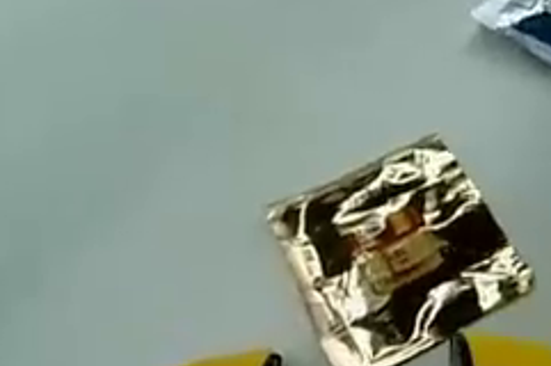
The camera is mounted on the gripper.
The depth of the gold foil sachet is 143mm.
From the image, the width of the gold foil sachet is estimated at 64mm.
